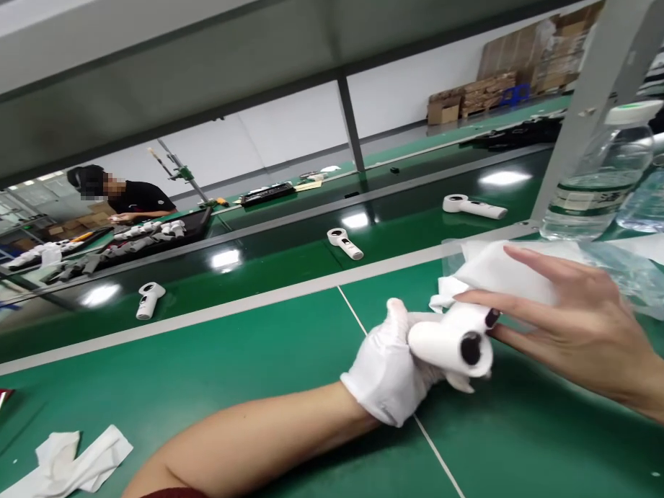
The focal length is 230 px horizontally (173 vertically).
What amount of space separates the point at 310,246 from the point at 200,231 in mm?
558

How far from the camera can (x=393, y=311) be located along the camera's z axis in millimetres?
234

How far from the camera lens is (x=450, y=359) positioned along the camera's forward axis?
7.29 inches

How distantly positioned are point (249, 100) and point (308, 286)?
3.004ft

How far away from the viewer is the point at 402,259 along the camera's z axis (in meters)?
0.448

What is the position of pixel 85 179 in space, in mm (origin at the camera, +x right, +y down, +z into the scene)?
(-1382, -523, 1022)

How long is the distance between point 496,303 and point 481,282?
0.024 m

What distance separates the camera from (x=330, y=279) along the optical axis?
1.403 feet

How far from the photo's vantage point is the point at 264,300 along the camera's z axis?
396 millimetres

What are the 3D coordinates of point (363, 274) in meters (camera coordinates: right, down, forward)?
(0.053, 0.061, 0.433)

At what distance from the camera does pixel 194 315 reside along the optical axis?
38.0 centimetres

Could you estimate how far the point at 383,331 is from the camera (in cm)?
21.6

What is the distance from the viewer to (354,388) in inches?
7.42

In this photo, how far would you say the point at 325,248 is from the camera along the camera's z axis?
58.1 centimetres

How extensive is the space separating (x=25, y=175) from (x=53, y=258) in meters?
0.703

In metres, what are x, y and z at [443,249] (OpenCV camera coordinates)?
(0.196, 0.000, 0.459)

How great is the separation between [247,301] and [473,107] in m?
7.560
